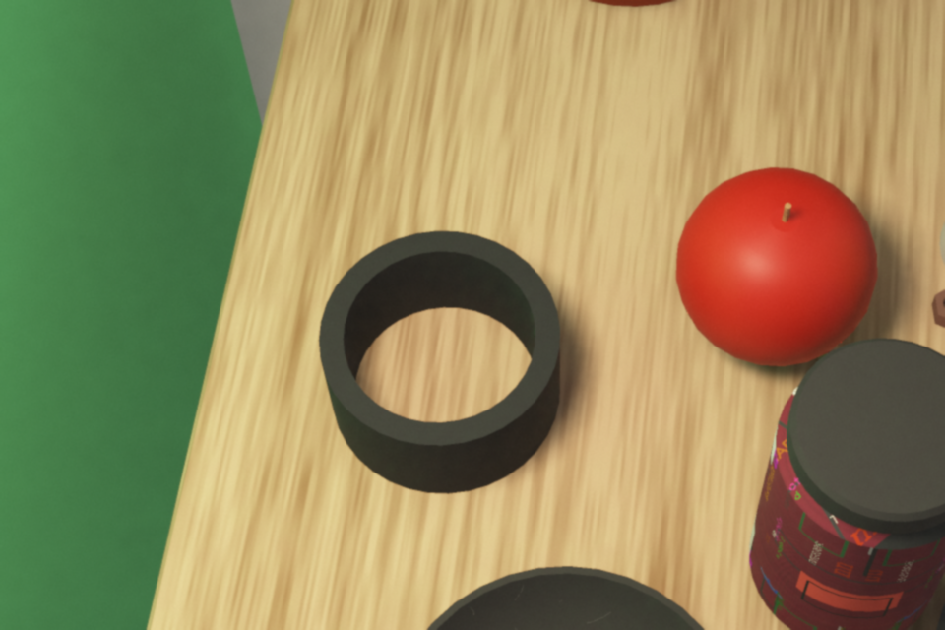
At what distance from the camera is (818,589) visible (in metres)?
0.67

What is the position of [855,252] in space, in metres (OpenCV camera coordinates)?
(0.149, -0.024, 0.732)

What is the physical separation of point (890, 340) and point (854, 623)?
0.384 feet

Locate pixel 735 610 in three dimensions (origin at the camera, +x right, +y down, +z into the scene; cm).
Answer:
(10.3, 11.5, 73.2)

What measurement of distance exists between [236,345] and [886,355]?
11.36 inches

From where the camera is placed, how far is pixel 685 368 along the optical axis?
782mm

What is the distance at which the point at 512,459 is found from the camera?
75.1 centimetres

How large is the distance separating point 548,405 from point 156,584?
661mm

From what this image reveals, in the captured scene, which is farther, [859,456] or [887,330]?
[887,330]

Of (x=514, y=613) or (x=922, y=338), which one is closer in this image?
(x=514, y=613)

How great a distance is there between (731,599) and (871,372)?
0.459 feet

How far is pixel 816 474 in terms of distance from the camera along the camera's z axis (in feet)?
2.02

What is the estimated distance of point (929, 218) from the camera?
811 millimetres

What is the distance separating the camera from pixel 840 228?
730 millimetres

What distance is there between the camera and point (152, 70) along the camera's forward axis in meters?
1.19

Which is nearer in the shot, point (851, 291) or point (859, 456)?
point (859, 456)

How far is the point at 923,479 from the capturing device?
24.19 inches
